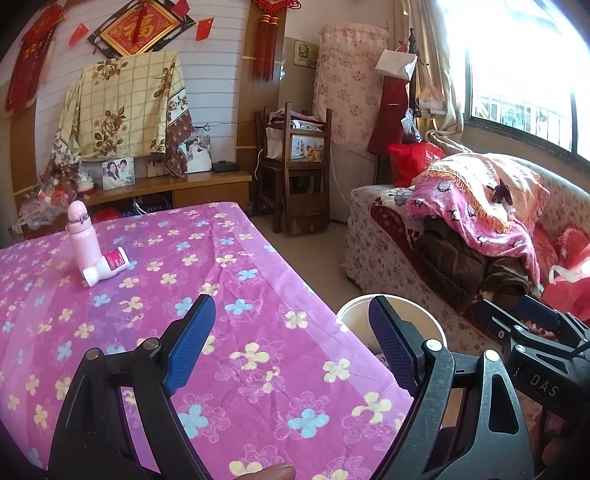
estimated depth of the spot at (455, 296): 53.7 centimetres.
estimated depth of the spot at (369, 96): 139.2 centimetres.
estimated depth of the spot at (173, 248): 49.9 centimetres.
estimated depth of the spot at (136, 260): 43.5 centimetres.
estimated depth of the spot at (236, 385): 22.6 centimetres.
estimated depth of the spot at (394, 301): 51.4 centimetres.
